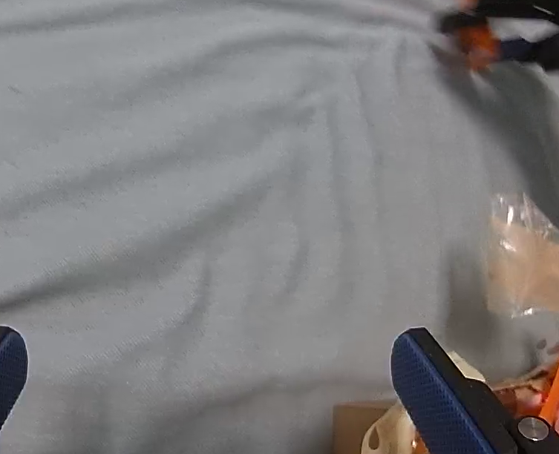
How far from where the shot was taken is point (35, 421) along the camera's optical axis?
0.17 metres

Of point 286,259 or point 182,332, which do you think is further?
point 286,259

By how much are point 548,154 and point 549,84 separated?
9.7cm

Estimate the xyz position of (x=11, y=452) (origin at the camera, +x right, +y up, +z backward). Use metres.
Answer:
(-0.114, -0.104, -0.161)

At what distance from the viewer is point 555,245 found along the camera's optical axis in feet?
0.65

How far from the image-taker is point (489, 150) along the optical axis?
0.32 m

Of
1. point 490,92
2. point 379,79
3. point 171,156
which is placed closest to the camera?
point 171,156

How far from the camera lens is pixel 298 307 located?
0.23 metres

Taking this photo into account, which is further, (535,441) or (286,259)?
(286,259)

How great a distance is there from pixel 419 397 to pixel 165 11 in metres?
0.27

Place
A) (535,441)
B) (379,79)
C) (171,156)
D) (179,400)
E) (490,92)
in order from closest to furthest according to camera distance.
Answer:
(535,441)
(179,400)
(171,156)
(379,79)
(490,92)

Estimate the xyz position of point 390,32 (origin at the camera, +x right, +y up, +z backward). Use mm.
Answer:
(91, 150, -330)

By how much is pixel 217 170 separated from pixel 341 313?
100 mm

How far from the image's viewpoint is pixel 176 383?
0.20 metres

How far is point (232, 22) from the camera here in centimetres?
28.3

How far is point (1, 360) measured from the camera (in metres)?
0.09

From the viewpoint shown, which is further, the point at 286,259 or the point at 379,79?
the point at 379,79

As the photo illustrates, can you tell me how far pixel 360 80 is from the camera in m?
0.30

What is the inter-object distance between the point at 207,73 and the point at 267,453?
8.39 inches

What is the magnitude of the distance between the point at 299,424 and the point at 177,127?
168 mm

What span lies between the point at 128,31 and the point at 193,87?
5.9 centimetres

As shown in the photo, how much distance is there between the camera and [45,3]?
24.4 cm

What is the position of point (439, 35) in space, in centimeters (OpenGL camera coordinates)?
(14.2, 15.9, -35.1)
